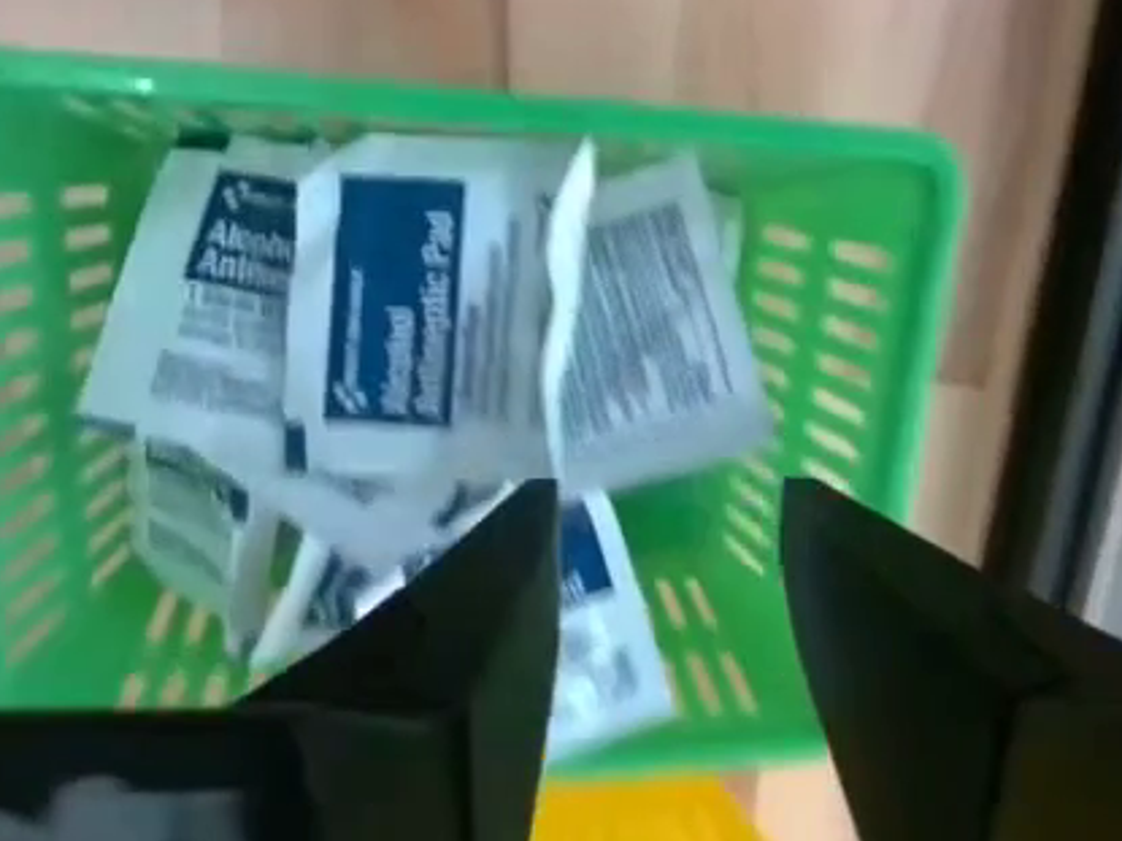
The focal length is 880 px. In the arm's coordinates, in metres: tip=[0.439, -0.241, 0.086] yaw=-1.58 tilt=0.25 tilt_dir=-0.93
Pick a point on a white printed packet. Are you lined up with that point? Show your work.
White printed packet: pixel (423, 277)
Going straight down, the gripper lands at: (633, 455)
Error right in the picture ~ -0.031 m
Error up in the picture ~ 0.029 m
Picture right, in the arm's axes = (cos(yaw), sin(yaw)) = (cos(-1.58), sin(-1.58)) = (-0.009, -1.000)
Picture up, in the arm's axes = (-sin(yaw), cos(yaw)) = (1.000, -0.009)
Move = error right * picture right + error up * picture up = -0.031 * (-0.009, -1.000) + 0.029 * (1.000, -0.009) = (0.029, 0.031) m
Goal = tip + move = (0.439, -0.241) + (0.029, 0.031) = (0.468, -0.210) m
Length of the move = sqrt(0.029**2 + 0.031**2) = 0.042 m
Lined up (within 0.02 m)? 0.042 >= 0.02, so no
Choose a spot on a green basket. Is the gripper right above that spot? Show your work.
Green basket: pixel (12, 139)
Going straight down, the gripper lands at: (633, 455)
Error right in the picture ~ -0.088 m
Error up in the picture ~ 0.048 m
Picture right, in the arm's axes = (cos(yaw), sin(yaw)) = (cos(-1.58), sin(-1.58)) = (-0.009, -1.000)
Picture up, in the arm's axes = (-sin(yaw), cos(yaw)) = (1.000, -0.009)
Move = error right * picture right + error up * picture up = -0.088 * (-0.009, -1.000) + 0.048 * (1.000, -0.009) = (0.049, 0.088) m
Goal = tip + move = (0.439, -0.241) + (0.049, 0.088) = (0.488, -0.153) m
Length of the move = sqrt(0.049**2 + 0.088**2) = 0.101 m
Lined up (within 0.02 m)? 0.101 >= 0.02, so no
